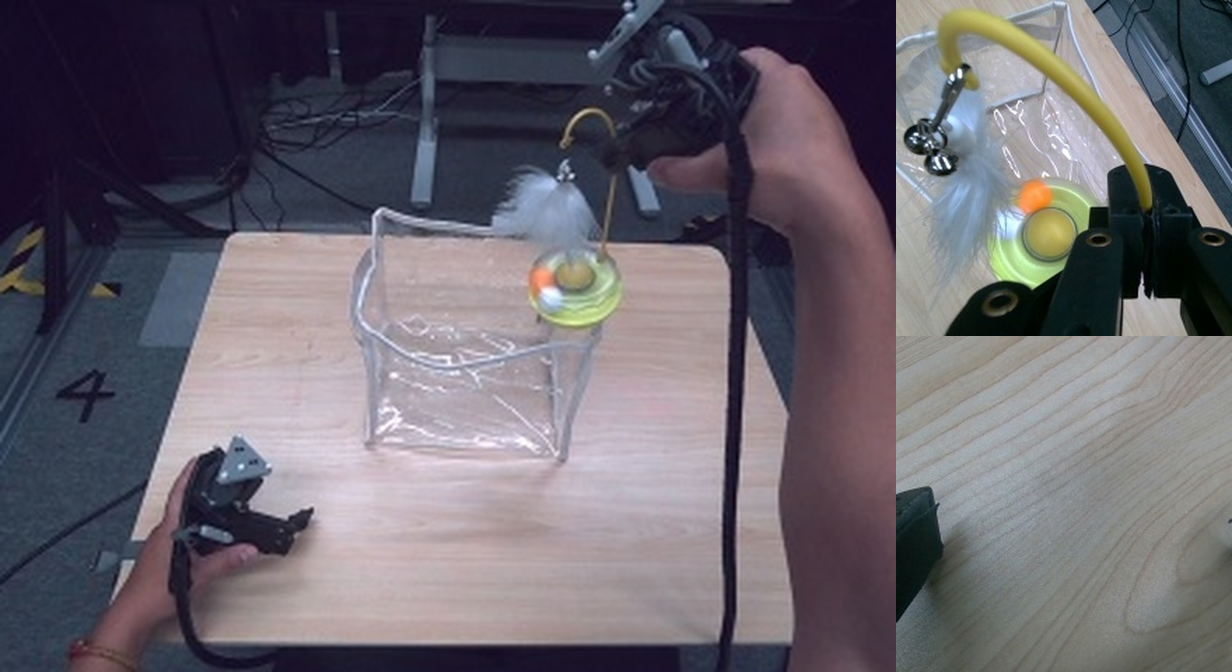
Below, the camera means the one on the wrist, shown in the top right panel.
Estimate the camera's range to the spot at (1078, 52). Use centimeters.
Maybe 55.0 centimeters.
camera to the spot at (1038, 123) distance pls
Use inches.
I'd say 20.0 inches.
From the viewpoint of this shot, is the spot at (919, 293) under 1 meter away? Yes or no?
yes
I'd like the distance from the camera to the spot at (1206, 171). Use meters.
It's 1.309 meters away.
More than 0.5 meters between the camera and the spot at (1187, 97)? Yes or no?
yes
